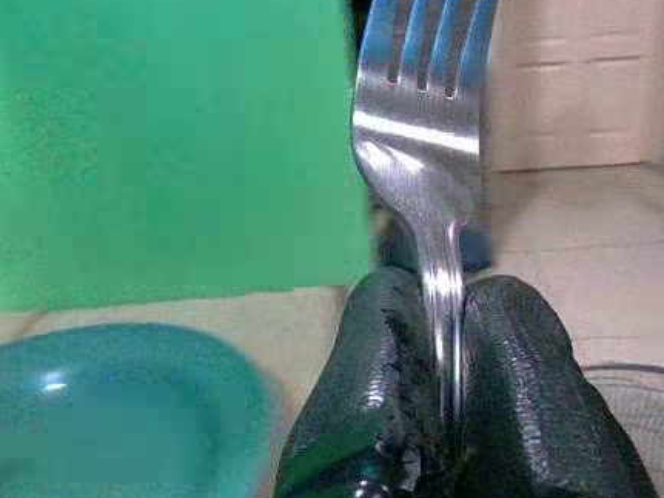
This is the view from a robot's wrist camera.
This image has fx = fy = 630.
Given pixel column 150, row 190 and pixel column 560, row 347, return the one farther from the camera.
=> pixel column 150, row 190
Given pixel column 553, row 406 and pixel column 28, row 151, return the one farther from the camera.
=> pixel column 28, row 151
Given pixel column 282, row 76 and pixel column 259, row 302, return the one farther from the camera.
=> pixel column 259, row 302
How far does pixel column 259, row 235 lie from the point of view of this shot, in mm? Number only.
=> 412
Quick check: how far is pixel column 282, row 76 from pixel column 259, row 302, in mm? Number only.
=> 156
